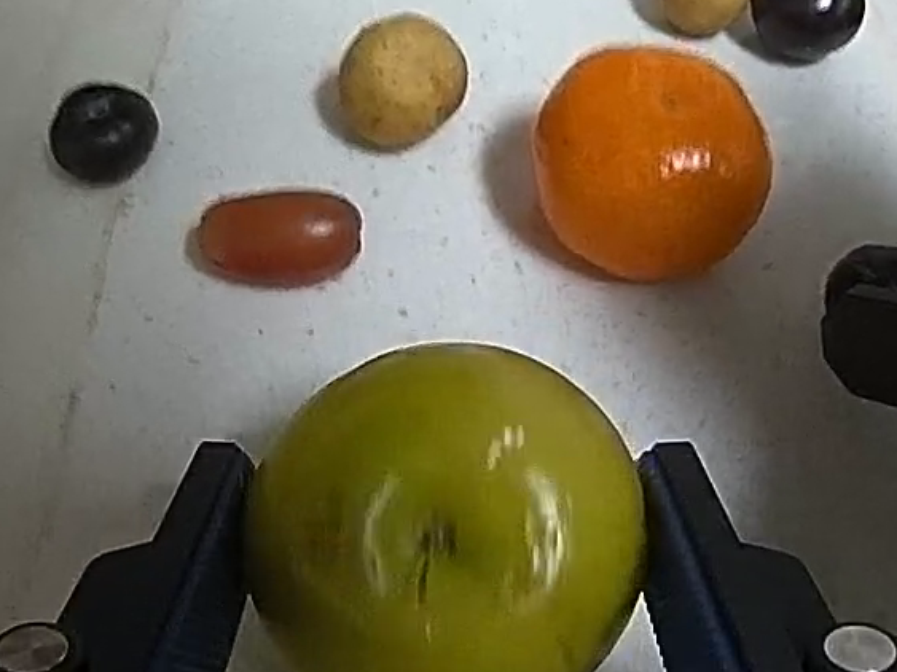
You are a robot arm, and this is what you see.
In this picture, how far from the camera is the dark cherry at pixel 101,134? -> ~0.184 m
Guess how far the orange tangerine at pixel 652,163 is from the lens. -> ~0.165 m
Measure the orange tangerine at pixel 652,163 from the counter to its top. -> ~0.034 m
